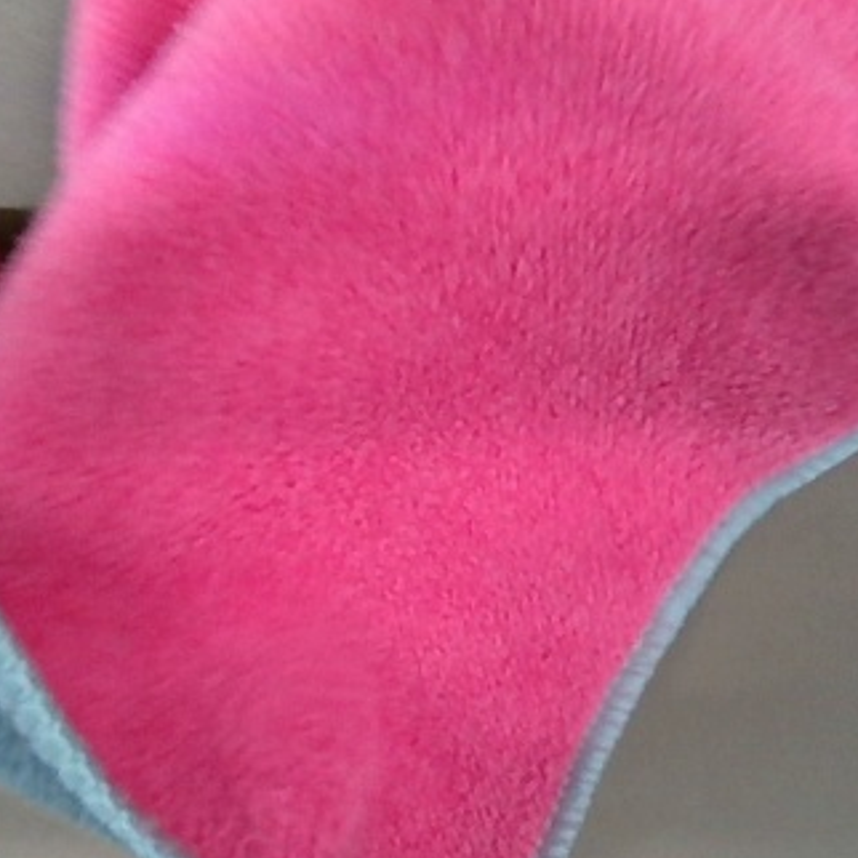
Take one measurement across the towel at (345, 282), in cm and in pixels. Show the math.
Physical size ≈ 13.3 cm
Edges: (67, 55), (708, 580)
Size in the image = √((708 - 67)² + (580 - 55)²) = 829 px
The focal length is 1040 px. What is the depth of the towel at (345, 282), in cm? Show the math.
Distance from the camera = focal length × physical size / size in the image = 1040 × 13.3 / 829 = 16.7 cm
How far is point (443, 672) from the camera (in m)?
0.177
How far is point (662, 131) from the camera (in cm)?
15.4
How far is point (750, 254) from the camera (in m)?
0.161
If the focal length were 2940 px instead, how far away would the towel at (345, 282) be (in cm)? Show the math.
Distance from the camera = focal length × physical size / size in the image = 2940 × 13.3 / 829 = 47.2 cm
